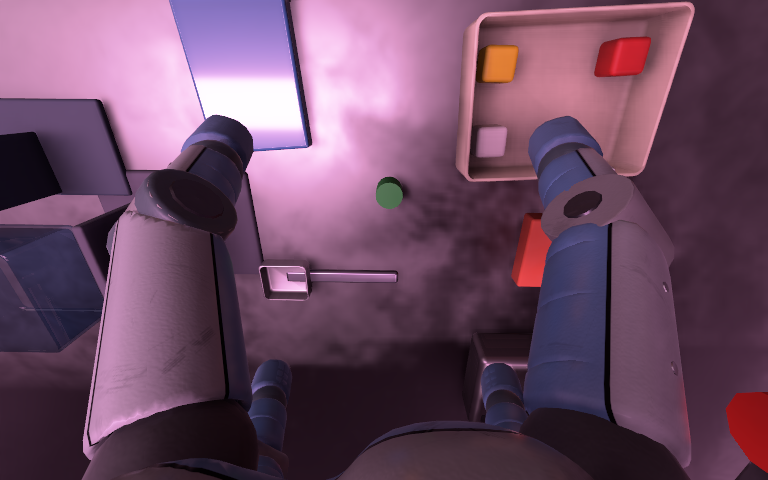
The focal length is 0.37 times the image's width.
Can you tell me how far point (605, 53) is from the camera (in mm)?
245

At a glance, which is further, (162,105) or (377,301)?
(377,301)

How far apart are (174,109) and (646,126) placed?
412mm

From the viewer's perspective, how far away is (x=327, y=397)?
0.450 m

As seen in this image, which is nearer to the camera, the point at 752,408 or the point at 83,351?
the point at 752,408

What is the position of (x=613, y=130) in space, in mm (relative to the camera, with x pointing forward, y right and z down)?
(283, 212, -101)

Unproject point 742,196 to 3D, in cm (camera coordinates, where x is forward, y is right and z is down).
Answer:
(31.1, 36.4, -4.4)

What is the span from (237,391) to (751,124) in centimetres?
45.0

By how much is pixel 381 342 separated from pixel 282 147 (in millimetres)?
267

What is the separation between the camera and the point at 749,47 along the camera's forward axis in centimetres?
25.6

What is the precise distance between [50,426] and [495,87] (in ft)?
2.619

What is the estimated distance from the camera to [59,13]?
0.833 ft

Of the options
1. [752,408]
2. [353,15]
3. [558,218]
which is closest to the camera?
[558,218]

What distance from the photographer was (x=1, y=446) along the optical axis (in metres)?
0.516

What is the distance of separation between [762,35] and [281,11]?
39.2 centimetres

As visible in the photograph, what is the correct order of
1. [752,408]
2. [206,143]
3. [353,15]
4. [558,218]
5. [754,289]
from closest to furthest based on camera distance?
[558,218], [206,143], [752,408], [353,15], [754,289]

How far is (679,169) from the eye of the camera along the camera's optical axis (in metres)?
0.300

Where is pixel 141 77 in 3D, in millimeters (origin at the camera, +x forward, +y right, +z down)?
(273, -217, -145)

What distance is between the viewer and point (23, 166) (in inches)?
10.89

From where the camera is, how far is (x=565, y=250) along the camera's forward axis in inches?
2.62

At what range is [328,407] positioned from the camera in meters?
0.460

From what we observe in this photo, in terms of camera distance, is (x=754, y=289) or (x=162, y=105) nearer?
(x=162, y=105)

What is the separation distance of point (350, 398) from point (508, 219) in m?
0.337
